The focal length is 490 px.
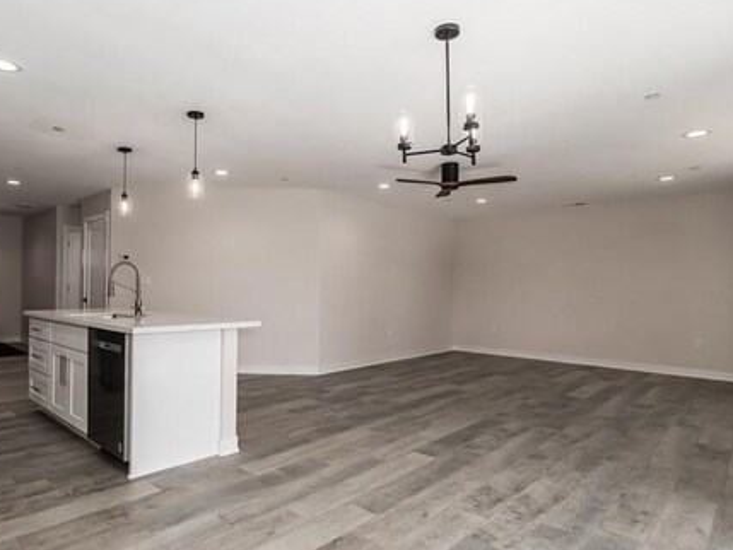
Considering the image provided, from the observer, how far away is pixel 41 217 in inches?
313

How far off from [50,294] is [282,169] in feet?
16.1

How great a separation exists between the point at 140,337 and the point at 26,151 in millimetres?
2943

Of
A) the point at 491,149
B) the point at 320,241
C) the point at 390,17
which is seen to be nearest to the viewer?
the point at 390,17

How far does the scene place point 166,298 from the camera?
612cm

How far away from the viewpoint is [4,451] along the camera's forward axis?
3.07 m

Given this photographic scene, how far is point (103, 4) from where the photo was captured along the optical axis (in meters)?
2.15

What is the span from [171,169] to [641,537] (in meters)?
5.13

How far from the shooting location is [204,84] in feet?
10.0

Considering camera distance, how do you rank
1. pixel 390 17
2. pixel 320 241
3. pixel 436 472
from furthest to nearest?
pixel 320 241, pixel 436 472, pixel 390 17

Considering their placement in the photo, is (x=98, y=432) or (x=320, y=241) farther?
(x=320, y=241)

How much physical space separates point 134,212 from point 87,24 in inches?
166

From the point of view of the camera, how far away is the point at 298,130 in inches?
155

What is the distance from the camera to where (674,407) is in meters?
4.98

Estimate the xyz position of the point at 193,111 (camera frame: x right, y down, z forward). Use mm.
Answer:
(-1275, -1198, 3509)

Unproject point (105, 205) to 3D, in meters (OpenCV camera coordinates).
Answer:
(-3.55, -0.94, 6.35)

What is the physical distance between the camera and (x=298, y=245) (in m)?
6.17

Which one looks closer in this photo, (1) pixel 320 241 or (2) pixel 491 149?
(2) pixel 491 149

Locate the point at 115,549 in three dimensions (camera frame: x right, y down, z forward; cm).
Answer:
(-110, 119, 201)

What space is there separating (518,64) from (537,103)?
0.66m

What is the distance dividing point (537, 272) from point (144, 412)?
21.9 feet

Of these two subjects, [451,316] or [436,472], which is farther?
[451,316]

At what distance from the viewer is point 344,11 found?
2263mm
